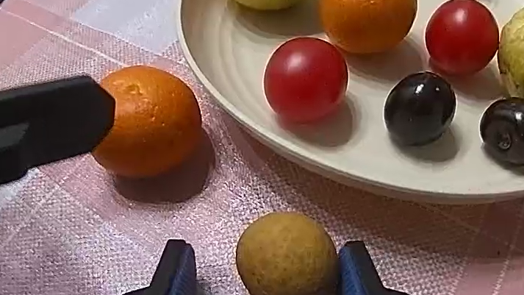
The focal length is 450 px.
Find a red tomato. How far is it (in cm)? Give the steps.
Pixel: (306, 79)
Edges: (306, 37), (306, 122)
Apparent size = 122 - 37 = 85 px
Real size ≈ 2.9 cm
Distance = focal length · real size / apparent size = 450 · 2.9 / 85 = 15.4 cm
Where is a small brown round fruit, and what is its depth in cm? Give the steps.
Pixel: (285, 255)
Edges: (236, 264), (336, 264)
Apparent size = 336 - 236 = 100 px
Real size ≈ 2.6 cm
Distance = focal length · real size / apparent size = 450 · 2.6 / 100 = 11.7 cm
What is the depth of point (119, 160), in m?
0.138
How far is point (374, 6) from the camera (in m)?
0.161
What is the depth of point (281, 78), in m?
0.149
